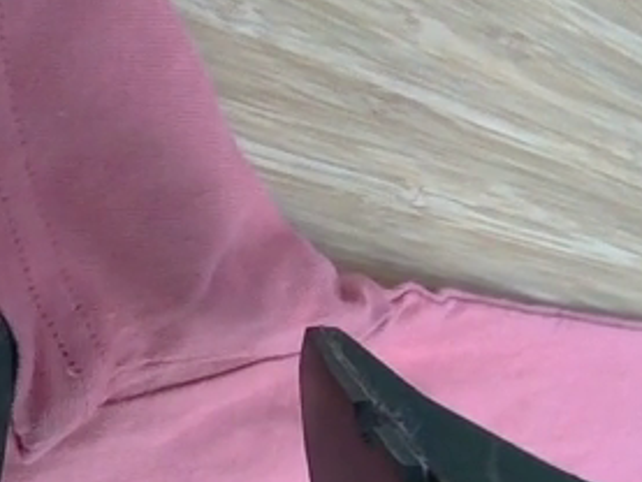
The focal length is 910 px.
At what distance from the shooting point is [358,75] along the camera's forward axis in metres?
0.189

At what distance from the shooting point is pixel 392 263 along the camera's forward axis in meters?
0.212

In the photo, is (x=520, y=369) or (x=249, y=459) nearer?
(x=249, y=459)

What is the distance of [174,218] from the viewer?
16.1cm

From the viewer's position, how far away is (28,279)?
0.148m

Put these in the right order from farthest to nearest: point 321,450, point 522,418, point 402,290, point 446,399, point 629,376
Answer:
point 629,376, point 522,418, point 446,399, point 402,290, point 321,450

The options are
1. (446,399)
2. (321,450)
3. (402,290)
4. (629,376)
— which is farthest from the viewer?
(629,376)

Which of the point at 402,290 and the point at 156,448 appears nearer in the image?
the point at 156,448

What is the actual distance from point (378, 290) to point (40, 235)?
83mm

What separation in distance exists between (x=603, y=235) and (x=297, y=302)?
112mm

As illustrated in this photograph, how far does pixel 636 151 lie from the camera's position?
0.259m

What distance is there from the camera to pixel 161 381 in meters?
0.173

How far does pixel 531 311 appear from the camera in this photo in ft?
0.817

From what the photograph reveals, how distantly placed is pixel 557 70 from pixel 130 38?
0.119 meters

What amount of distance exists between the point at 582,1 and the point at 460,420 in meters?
0.151

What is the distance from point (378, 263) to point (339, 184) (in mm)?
24

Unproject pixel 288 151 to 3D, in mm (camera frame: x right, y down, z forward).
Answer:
(-7, -18, 183)

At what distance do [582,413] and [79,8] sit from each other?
0.200 meters

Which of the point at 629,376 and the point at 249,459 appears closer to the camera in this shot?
the point at 249,459

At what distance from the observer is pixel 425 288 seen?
0.220 metres

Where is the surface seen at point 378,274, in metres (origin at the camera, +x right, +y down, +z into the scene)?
(0.012, 0.007, 0.209)

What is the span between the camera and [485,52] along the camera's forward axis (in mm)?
210

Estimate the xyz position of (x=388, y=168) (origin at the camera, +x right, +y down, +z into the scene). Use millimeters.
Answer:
(14, -16, 202)
